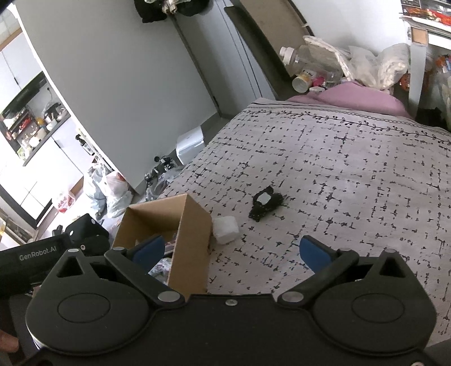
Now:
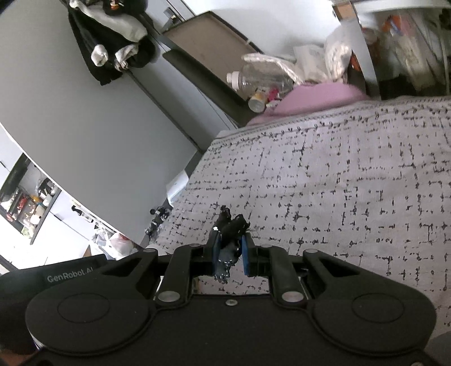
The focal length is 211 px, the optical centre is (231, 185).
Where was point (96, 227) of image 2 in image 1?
[94, 161]
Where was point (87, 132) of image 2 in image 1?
[115, 64]
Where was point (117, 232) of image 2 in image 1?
[115, 171]
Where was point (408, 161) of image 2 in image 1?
[435, 182]
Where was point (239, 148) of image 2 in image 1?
[279, 118]
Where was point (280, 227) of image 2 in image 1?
[311, 203]
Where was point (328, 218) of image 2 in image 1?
[359, 207]
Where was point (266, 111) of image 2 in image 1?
[309, 94]
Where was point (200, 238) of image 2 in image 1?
[221, 193]
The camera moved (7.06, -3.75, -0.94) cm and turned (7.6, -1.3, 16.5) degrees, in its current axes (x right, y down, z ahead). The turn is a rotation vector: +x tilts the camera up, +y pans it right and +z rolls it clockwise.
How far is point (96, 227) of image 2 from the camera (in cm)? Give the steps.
Same point in image 1: (94, 161)
Lens distortion: too large to triangulate
Estimated depth ≈ 156.1 cm
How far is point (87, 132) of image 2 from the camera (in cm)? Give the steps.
Same point in image 1: (115, 64)
Lens distortion: too large to triangulate
Estimated depth ≈ 108.9 cm
